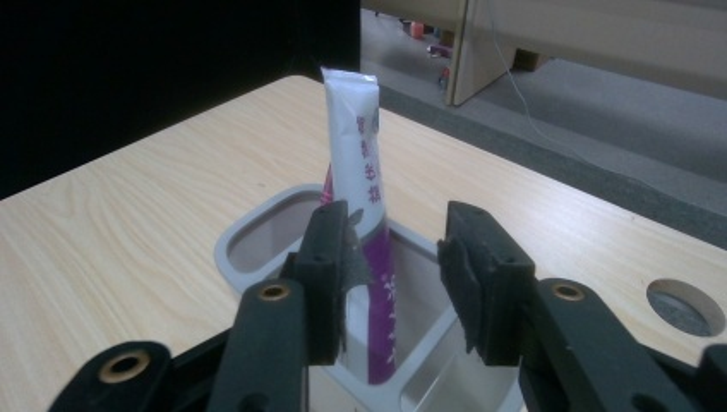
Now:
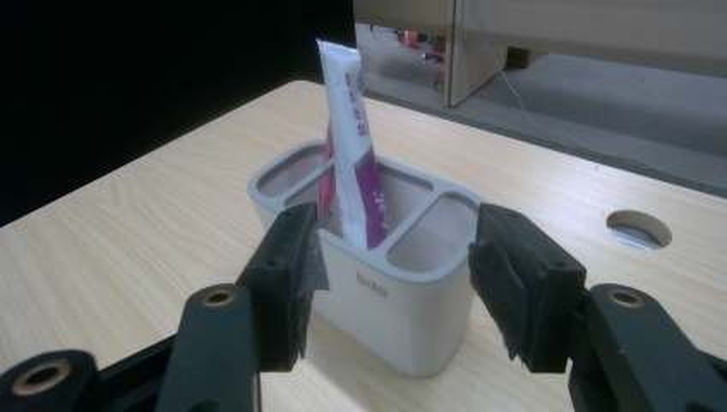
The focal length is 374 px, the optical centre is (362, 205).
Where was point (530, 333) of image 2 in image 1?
on the gripper
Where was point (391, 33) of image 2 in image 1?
[397, 21]
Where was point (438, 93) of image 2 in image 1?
[440, 90]
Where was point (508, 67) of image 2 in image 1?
[515, 69]
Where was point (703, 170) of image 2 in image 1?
[704, 196]
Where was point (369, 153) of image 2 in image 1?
[381, 224]
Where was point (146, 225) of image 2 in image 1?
[101, 246]
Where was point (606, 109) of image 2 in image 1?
[611, 122]
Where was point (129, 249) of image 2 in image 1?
[75, 278]
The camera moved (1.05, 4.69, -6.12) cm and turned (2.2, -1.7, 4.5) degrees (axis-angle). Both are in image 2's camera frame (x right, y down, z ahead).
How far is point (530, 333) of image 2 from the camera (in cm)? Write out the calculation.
In image 1: it moves with the camera, so can't triangulate
Depth by eye ≈ 7.2 cm
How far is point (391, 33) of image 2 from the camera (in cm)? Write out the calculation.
In image 1: (397, 21)
Lens distortion: small
Corrected for the turn = (397, 21) rotated by (-2.2, 1.7, -4.5) degrees = (394, 35)
Parallax in x = 394 - 391 = 3 px, too small to triangulate
Depth by eye ≈ 267.8 cm
